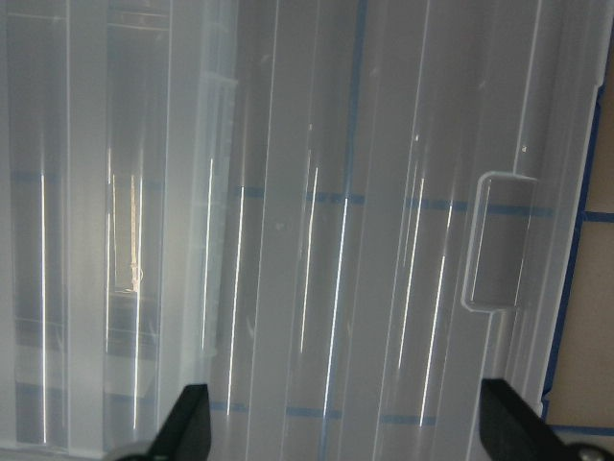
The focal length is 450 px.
Question: Tell me the distance between the camera and the surface at (97, 108).
a. 64 centimetres
b. 44 centimetres
c. 95 centimetres
Answer: b

Question: Tell me the distance between the camera and the surface at (439, 101).
a. 26 centimetres
b. 43 centimetres
Answer: b

Question: Tell me the distance between the camera and the surface at (351, 270).
a. 32 centimetres
b. 46 centimetres
Answer: b

Question: Tell me the distance between the camera and the surface at (233, 355).
a. 149 centimetres
b. 70 centimetres
c. 102 centimetres
d. 48 centimetres
Answer: d

